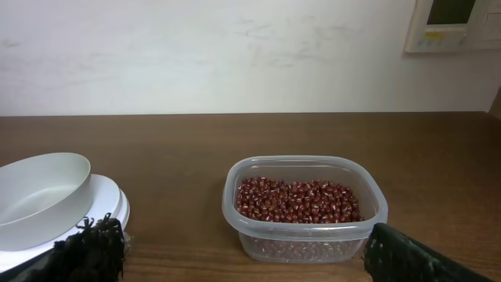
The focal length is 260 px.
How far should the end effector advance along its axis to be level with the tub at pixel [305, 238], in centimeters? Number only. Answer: 9.5
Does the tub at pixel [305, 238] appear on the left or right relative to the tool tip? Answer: right
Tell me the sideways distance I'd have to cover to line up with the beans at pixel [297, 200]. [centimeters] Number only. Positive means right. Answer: 5.4
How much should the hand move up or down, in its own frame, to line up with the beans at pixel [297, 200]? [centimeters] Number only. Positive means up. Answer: -10.7
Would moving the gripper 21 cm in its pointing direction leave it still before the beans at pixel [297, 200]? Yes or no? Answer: no
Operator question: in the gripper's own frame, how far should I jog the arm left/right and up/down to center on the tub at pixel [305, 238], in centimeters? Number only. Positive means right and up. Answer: 5.0, -9.9
